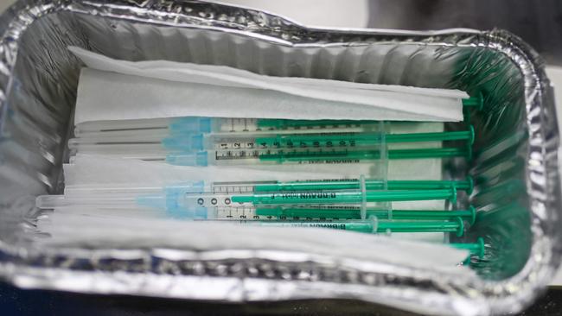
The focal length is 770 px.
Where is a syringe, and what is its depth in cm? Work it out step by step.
Position in the image: (233, 195)
Opposite edges: (36, 202), (455, 195)
Size in pixels = √((455 - 36)² + (202 - 195)²) = 419 px
Actual size ≈ 15.5 cm
Depth = focal length · actual size / size in pixels = 770 · 15.5 / 419 = 28.5 cm
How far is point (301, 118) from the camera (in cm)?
28.7
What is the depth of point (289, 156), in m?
0.297
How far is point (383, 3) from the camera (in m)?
0.338
